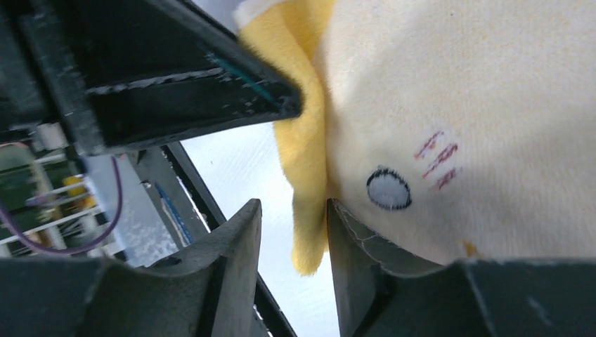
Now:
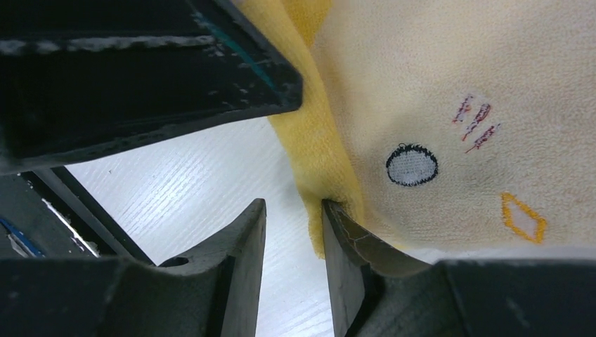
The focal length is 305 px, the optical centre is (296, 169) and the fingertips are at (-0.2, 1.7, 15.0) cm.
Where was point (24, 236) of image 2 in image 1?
[169, 201]
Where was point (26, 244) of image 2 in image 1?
[170, 207]
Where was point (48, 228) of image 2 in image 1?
[181, 199]
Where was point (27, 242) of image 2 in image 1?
[171, 206]
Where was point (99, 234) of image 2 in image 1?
[208, 208]
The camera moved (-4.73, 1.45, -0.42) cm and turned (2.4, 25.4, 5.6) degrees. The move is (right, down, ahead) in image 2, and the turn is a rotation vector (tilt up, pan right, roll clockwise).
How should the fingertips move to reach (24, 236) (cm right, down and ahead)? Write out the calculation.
Match in image 1: (169, 201)
Lens distortion: small
Without the rotation = (169, 201) rotated by (-2.4, -25.4, -5.6) degrees = (-38, 254)
Disparity in x = -38 − 24 = -62 px
Pixels from centre = -38 − 296 = -334 px
Depth = (focal length × move right − pixels from centre × move ahead) / disparity = (305 × (-4.73) − (-334) × (-0.42)) / (-62) = (-1442.65 − 140.28) / (-62) = -1582.93 / (-62) = 25.5 cm
Right of the camera ≈ -23.0 cm
Down from the camera ≈ 5.7 cm
Offset = (right, down, depth) − fingertips = (-23.0, 5.7, 25.5) − (-0.2, 1.7, 15.0) = (-22.8, 4.0, 10.5) cm
If I closed now, would that point be between the fingertips? no
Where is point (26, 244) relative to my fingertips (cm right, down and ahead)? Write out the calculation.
Match in image 1: (170, 207)
Lens distortion: small
Without the rotation = (170, 207) rotated by (-2.4, -25.4, -5.6) degrees = (-35, 262)
Disparity in x = -35 − 26 = -61 px
Pixels from centre = -35 − 296 = -331 px
Depth = (focal length × move right − pixels from centre × move ahead) / disparity = (305 × (-4.73) − (-331) × (-0.42)) / (-61) = (-1442.65 − 139.02) / (-61) = -1581.67 / (-61) = 25.9 cm
Right of the camera ≈ -23.2 cm
Down from the camera ≈ 6.5 cm
Offset = (right, down, depth) − fingertips = (-23.2, 6.5, 25.9) − (-0.2, 1.7, 15.0) = (-23.0, 4.8, 10.9) cm
If I closed now, would that point be between the fingertips? no
